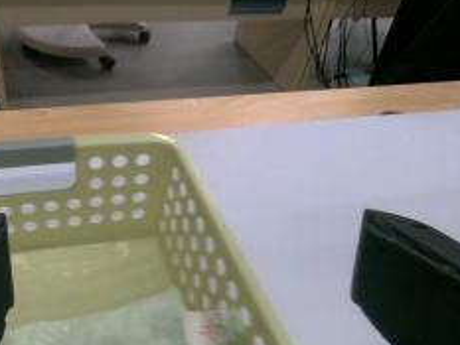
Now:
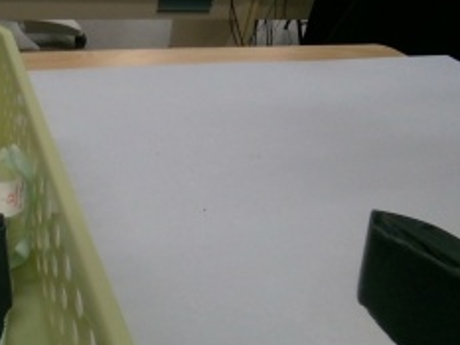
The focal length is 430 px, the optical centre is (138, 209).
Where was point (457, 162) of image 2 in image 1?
out of view
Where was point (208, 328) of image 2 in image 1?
out of view
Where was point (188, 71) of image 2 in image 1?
[306, 131]
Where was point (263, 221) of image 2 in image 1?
hidden
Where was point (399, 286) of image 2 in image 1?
on the gripper
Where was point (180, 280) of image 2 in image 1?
out of view
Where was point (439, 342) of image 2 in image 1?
on the gripper
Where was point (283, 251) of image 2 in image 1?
out of view
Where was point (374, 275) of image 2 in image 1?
on the gripper
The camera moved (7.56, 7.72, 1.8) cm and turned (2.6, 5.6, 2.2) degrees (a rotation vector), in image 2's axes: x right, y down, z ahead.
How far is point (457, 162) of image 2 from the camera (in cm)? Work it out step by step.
In image 1: out of view, so can't triangulate
Depth ~ 36.6 cm
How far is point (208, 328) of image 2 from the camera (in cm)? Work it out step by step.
In image 1: out of view, so can't triangulate
Depth ~ 21.1 cm
